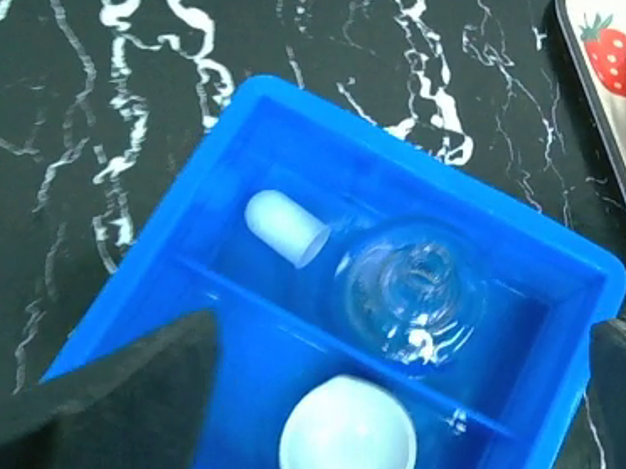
1. Which way to the tiny white dish at [347, 449] from the tool tip, left or right?
The answer is left.
2. What distance along the pointing axis separates the jaws from the tiny white dish at [347, 449]? Use inches.
Something like 2.0 in.
